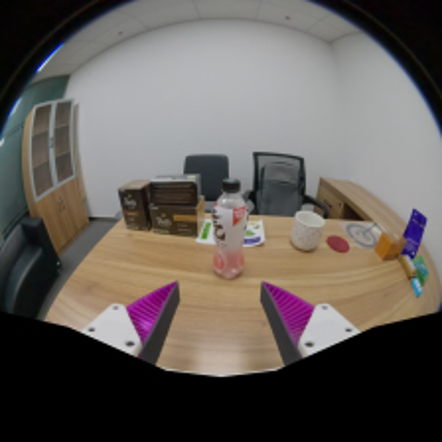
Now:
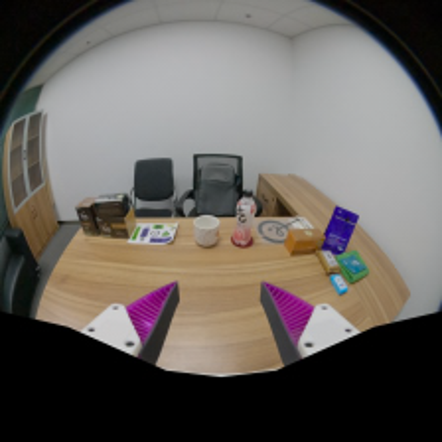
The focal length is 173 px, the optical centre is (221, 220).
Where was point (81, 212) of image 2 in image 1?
[127, 196]
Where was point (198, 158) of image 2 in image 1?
[258, 156]
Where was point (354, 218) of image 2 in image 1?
[424, 221]
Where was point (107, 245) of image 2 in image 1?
[163, 244]
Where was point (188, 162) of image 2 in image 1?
[242, 162]
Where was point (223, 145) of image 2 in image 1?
[280, 145]
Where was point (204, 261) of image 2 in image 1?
[309, 269]
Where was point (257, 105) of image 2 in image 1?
[311, 106]
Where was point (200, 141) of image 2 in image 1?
[256, 139]
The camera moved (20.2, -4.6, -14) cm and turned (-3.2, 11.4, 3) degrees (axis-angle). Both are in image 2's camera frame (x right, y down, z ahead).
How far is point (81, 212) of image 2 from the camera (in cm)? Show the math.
Same point in image 1: (127, 196)
Lens distortion: too large to triangulate
Estimated depth: about 53.5 cm
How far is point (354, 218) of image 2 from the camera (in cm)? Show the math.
Same point in image 1: (424, 221)
Lens distortion: too large to triangulate
Estimated depth: about 53.7 cm
